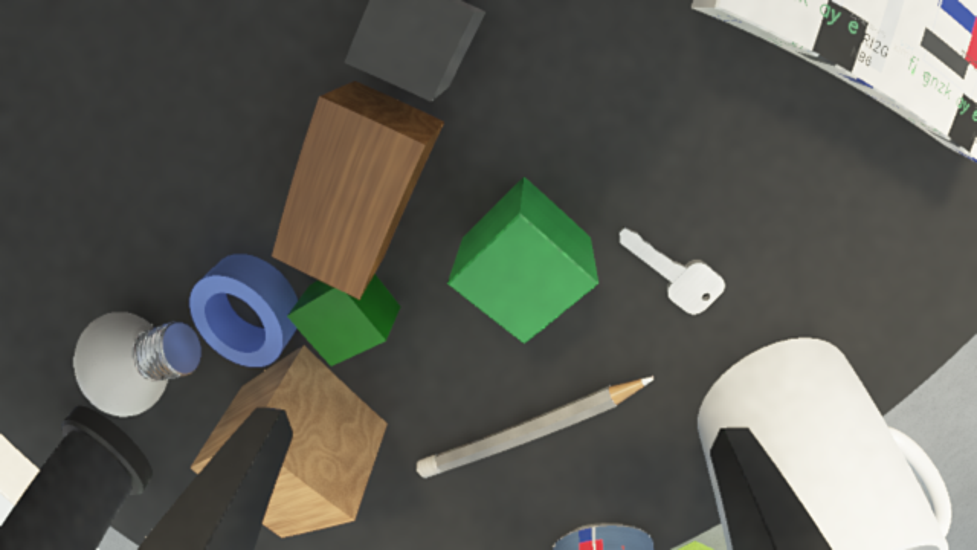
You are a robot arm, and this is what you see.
What is the separation between the fingertips and the pencil (inches)? Tell me briefly.
Distance is 5.3 in.
where's the cube located at 524,262 from the tool tip, lateral vertical and depth
Report lengths in inches. Tell me briefly.
Roughly 0.2 in right, 0.1 in up and 2.6 in forward.
How far away along the pointing direction is the roll of tape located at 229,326 from the gripper fingertips (inches)? Tell me briefly.
That'd be 3.8 in.
What tool-frame translation puts the tip on the cube located at 414,42 (inches)? Tell me briefly.
Approximately 1.1 in left, 2.6 in up and 2.9 in forward.
Along the approach axis, how far is the cube located at 318,445 ahead of the jaws (inches)? Tell me briefly.
Approximately 2.5 in.
